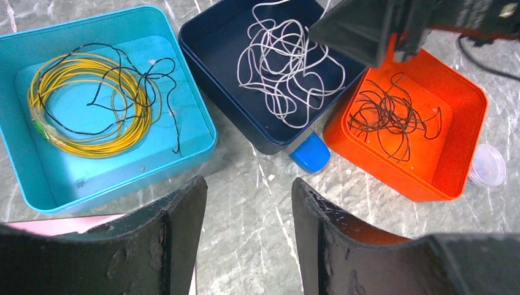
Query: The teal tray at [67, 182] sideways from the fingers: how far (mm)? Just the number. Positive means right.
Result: -206
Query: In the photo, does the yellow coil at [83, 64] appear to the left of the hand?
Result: Yes
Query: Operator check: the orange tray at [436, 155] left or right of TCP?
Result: right
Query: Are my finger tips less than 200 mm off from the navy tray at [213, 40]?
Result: No
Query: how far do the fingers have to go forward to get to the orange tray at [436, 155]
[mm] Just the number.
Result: 171
